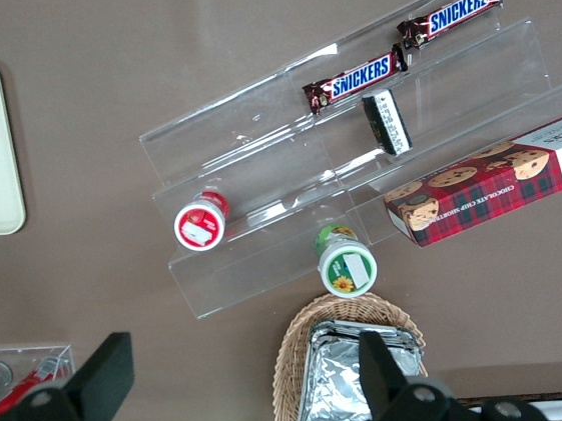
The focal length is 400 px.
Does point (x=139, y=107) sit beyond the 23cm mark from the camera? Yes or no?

yes

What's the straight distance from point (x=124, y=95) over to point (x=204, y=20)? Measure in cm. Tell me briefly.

About 15.1cm.

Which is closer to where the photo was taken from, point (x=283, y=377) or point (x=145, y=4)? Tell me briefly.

It looks like point (x=145, y=4) is nearer.

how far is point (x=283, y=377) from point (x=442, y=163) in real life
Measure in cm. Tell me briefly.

39.9cm or so.

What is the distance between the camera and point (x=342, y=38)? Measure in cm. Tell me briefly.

53.2cm or so.

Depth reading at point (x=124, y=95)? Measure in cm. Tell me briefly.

Somewhere near 54.7cm.

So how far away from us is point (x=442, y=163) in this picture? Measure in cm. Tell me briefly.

Depth: 57.1cm.

